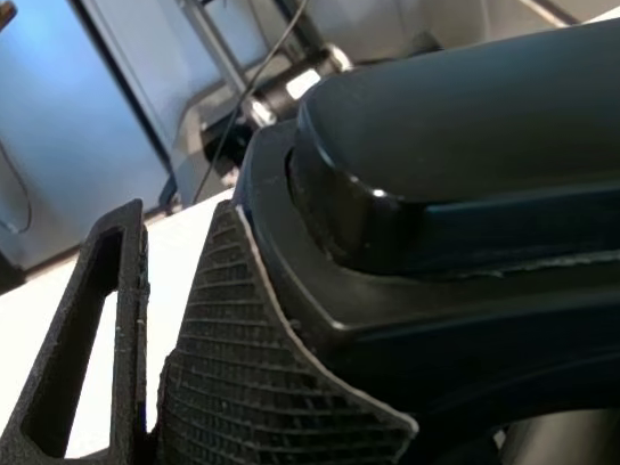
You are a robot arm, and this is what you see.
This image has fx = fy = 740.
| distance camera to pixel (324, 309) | 5.6cm |
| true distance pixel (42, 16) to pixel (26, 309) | 120.9cm |
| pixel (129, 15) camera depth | 160.6cm |
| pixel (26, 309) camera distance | 50.2cm |
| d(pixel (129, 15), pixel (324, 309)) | 167.4cm |
